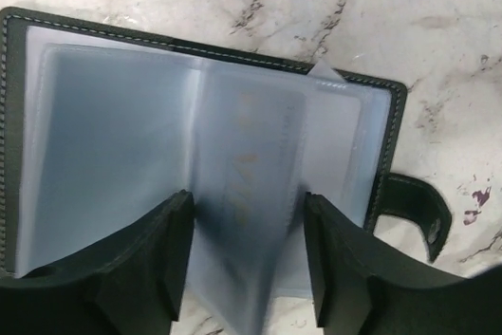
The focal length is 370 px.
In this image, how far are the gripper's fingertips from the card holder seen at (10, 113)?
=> around 9.5 centimetres
